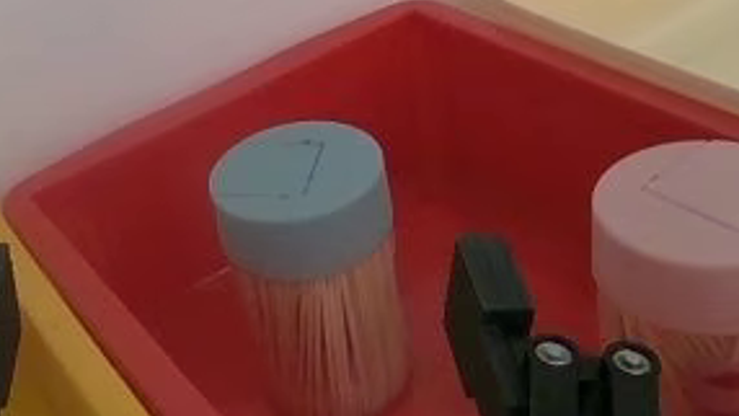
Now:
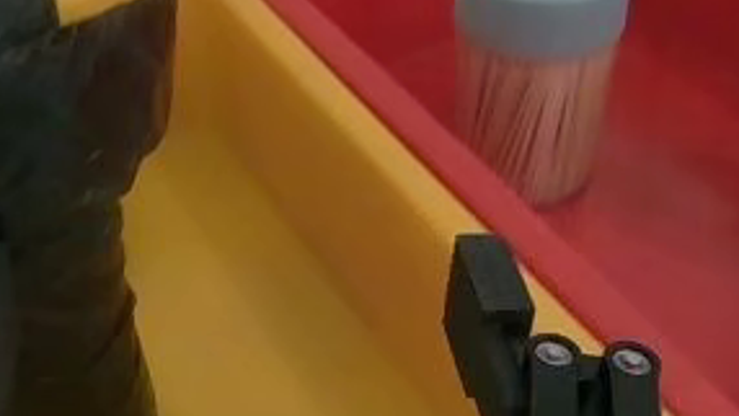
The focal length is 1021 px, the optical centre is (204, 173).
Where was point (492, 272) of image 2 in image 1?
on the gripper
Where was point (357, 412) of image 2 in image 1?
out of view
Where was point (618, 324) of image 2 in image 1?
out of view
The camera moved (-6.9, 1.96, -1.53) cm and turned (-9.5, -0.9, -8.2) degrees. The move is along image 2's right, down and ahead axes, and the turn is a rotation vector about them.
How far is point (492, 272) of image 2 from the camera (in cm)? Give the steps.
In image 1: it moves with the camera, so can't triangulate
Depth by eye ~ 16.6 cm
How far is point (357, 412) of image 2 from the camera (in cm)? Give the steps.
In image 1: out of view, so can't triangulate
Depth by eye ~ 28.8 cm
